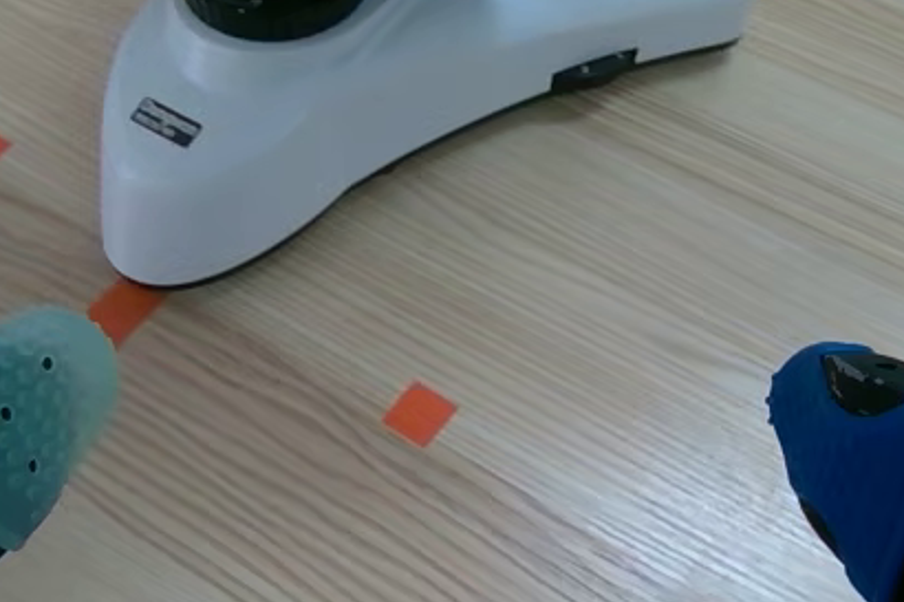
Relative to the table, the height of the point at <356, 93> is 57 mm.
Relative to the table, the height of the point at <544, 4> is 52 mm.
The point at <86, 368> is 177 mm above the table.
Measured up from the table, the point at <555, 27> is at 45 mm.
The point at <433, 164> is 0 mm above the table.
